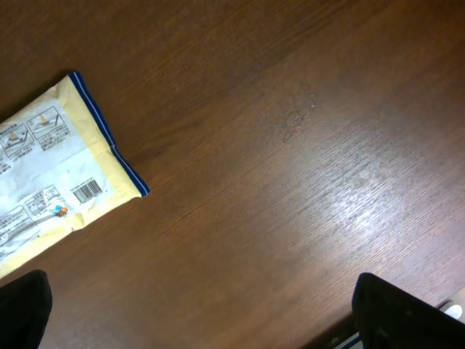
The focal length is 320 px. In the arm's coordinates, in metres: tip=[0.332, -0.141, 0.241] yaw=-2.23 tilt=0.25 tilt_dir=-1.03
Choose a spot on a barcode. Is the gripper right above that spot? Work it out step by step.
Barcode: pixel (88, 190)
Going straight down, the gripper lands at: (180, 161)
Error right in the picture ≈ -0.091 m
Error up in the picture ≈ -0.023 m
Picture right, in the arm's axes = (cos(yaw), sin(yaw)) = (cos(-2.23), sin(-2.23)) = (-0.612, -0.790)
Picture up, in the arm's axes = (-sin(yaw), cos(yaw)) = (0.790, -0.612)
Move = error right · picture right + error up · picture up = -0.091 · (-0.612, -0.790) + (-0.023) · (0.790, -0.612) = (0.038, 0.086) m
Target = tip + move = (0.332, -0.141) + (0.038, 0.086) = (0.370, -0.055) m
Distance to move = √(0.038² + 0.086²) = 0.094 m
Lined up (within 0.02 m)? 0.094 ≥ 0.02, so no
